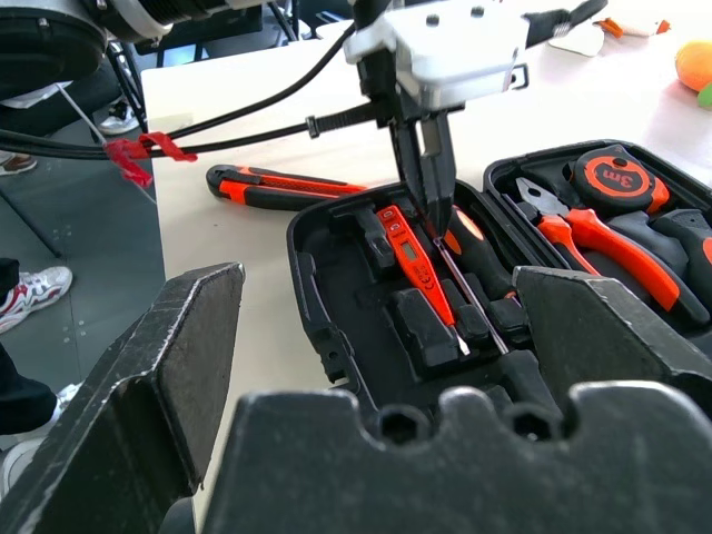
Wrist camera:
The camera is separated from the screwdriver at pixel column 483, row 312 by 25.2 centimeters.
In camera coordinates, the round tape measure at pixel column 610, row 174 has a depth of 31.6 centimeters.
In this image, the depth of the long black-and-orange knife at pixel column 272, row 188 is roughly 34.1 centimeters.
The spot at pixel column 417, row 186 lies at roughly 27.1 centimeters from the camera.
Subtracting the depth of the spot at pixel column 582, row 283 from that of the spot at pixel column 152, row 118 gives 38.6 centimeters.
Looking through the camera, the spot at pixel column 438, row 230 is about 28.1 centimeters away.
Seen from the camera, the spot at pixel column 119, row 157 lies at a depth of 30.3 centimeters.
